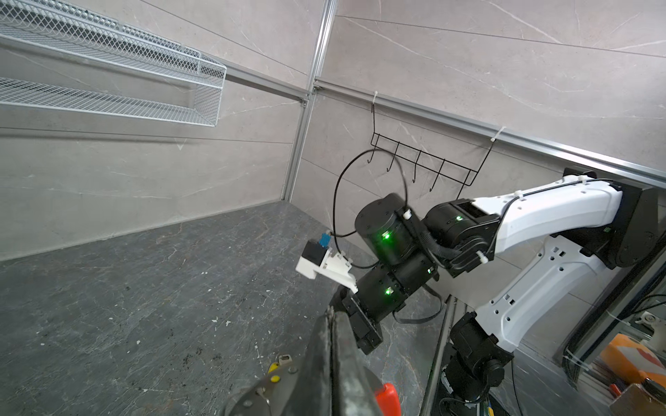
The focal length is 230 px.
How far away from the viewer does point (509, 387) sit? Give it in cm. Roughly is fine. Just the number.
51

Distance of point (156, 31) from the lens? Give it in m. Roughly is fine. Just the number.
0.49

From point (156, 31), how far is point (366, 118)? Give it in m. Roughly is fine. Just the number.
0.60

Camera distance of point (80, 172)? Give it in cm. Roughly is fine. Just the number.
48

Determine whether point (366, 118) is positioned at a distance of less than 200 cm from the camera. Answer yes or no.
Yes.

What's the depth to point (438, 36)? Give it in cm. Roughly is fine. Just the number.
68

